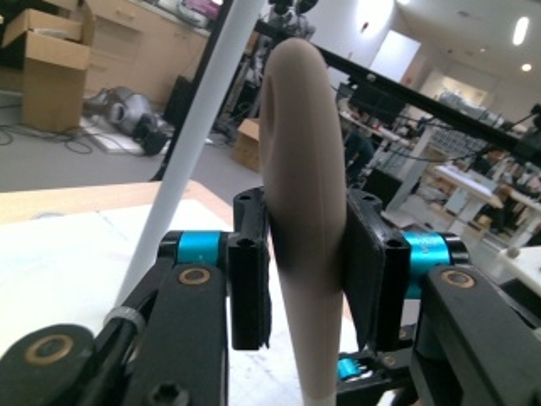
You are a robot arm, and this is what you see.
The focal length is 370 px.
Guess how far the spot at pixel (234, 168) is from the lens.
9.4 feet
what depth is the spot at pixel (533, 66) at
13.6 feet
Say which is nearer to the lens: the spot at pixel (497, 39) or the spot at pixel (311, 212).
the spot at pixel (311, 212)
Quick one: depth of the spot at pixel (10, 117)?
6.5 feet
Depth of the spot at pixel (161, 27) from the viewer?
9.2 feet
Distance of the spot at pixel (10, 171) from the lens?
5.2 feet
I want to know how far the spot at pixel (10, 171) is from the spot at pixel (161, 27).
5.8 feet
What's the distance between the spot at pixel (10, 117) and the spot at pixel (234, 168)?
4.7 feet
